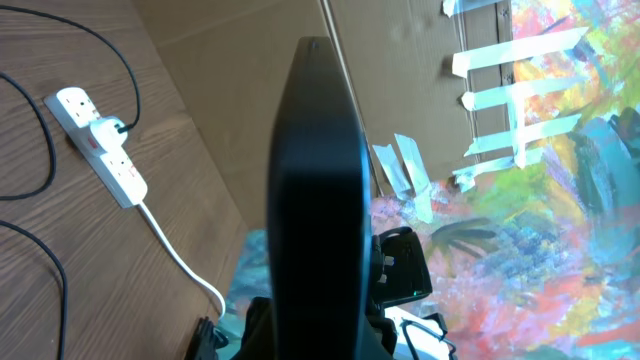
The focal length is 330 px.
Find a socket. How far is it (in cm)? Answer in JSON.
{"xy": [70, 104], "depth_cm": 48.4}
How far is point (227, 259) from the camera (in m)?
0.872
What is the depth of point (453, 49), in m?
0.831
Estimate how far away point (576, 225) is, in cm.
107.7
